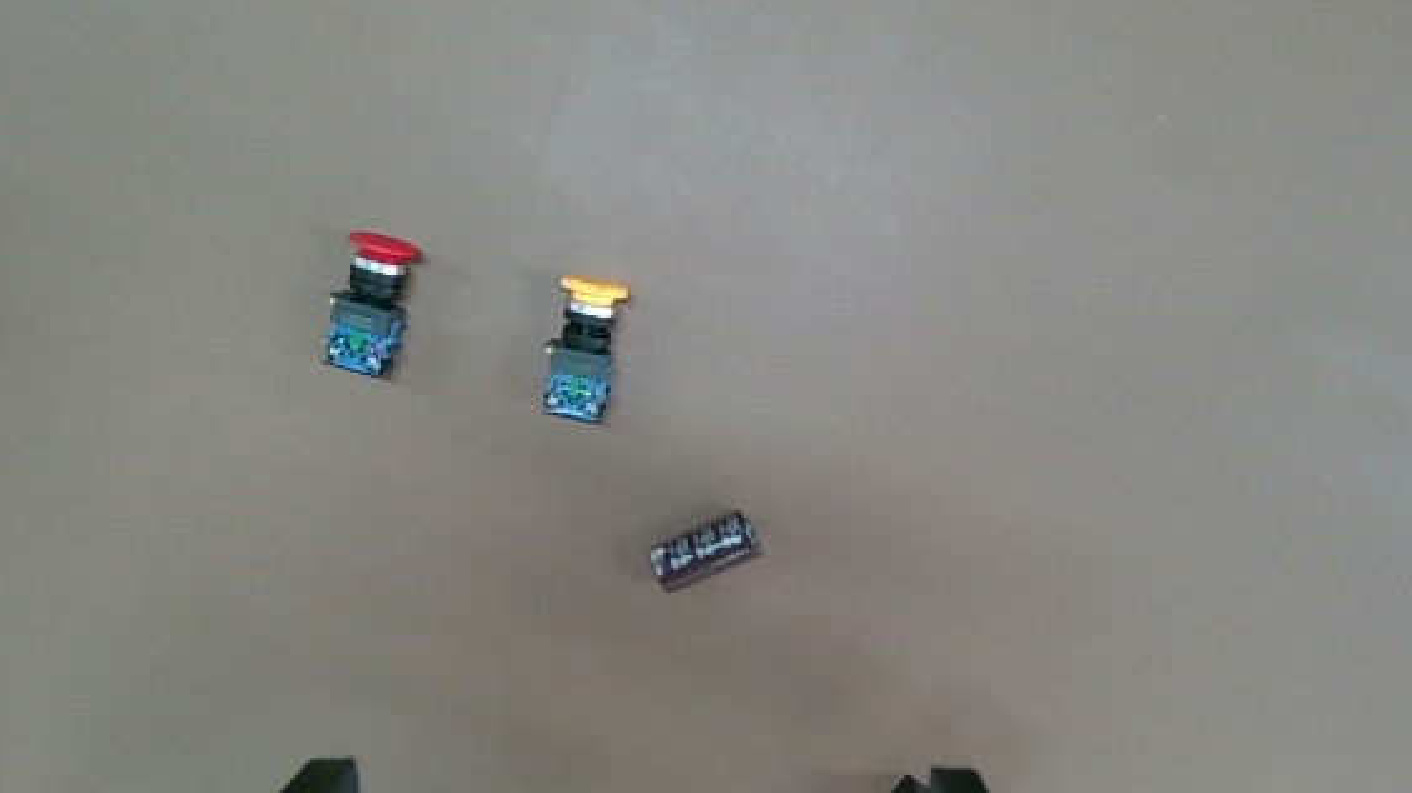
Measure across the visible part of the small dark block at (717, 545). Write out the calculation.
Real size ≈ 6.4 cm
Edges: (654, 573), (753, 530)
Size in the image = √((753 - 654)² + (573 - 530)²) = 108 px
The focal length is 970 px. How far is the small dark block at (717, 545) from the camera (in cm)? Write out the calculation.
Distance from the camera = focal length × real size / size in the image = 970 × 6.4 / 108 = 57.5 cm
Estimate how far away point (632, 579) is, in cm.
60.2
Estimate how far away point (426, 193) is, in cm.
56.2
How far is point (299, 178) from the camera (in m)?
0.561
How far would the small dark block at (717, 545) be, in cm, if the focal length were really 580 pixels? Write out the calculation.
Distance from the camera = focal length × real size / size in the image = 580 × 6.4 / 108 = 34.4 cm
